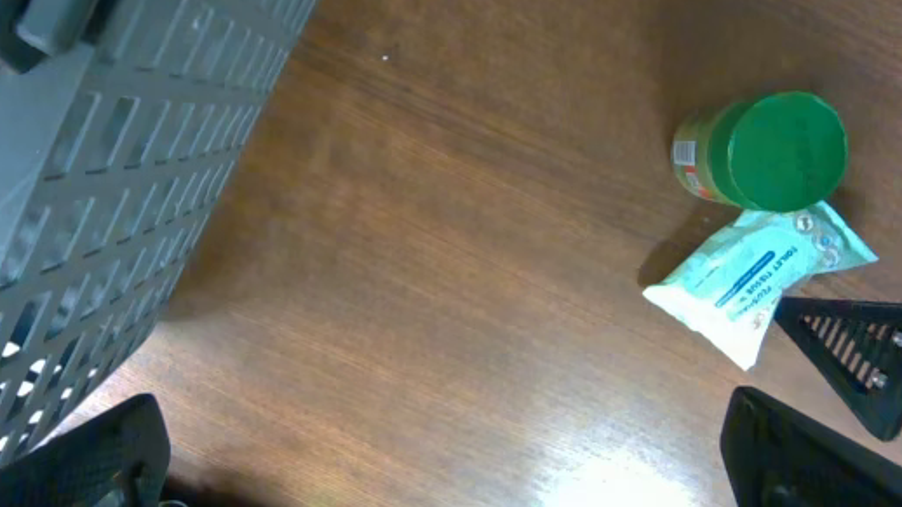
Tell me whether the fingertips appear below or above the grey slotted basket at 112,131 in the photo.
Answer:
below
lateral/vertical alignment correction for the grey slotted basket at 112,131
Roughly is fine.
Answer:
left by 4 in; up by 1 in
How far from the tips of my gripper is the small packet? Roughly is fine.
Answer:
roughly 13 in
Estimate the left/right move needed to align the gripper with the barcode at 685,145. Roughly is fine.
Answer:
right by 6 in
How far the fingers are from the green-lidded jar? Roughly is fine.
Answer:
roughly 11 in
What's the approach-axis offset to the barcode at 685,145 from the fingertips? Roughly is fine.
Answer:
roughly 11 in
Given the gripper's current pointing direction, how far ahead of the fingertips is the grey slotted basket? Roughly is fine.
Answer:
roughly 4 in
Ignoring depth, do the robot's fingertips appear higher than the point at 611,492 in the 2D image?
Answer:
yes
